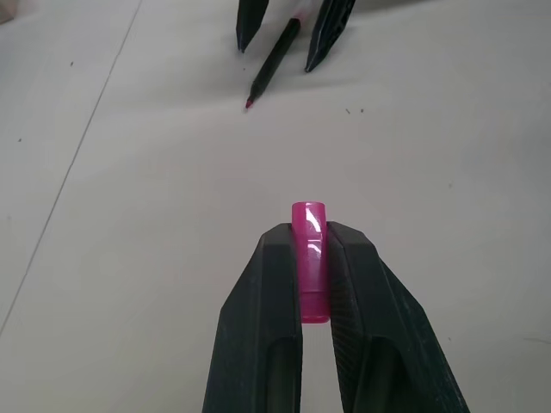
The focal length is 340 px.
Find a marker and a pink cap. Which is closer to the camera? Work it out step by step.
Marker: pixel (261, 82), depth ≈ 26.2 cm
Pink cap: pixel (308, 214), depth ≈ 9.6 cm
Depths: 9.6 < 26.2
Closer to the camera: pink cap
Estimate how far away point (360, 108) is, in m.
0.24
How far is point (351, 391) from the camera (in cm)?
6.6
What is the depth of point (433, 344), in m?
0.06
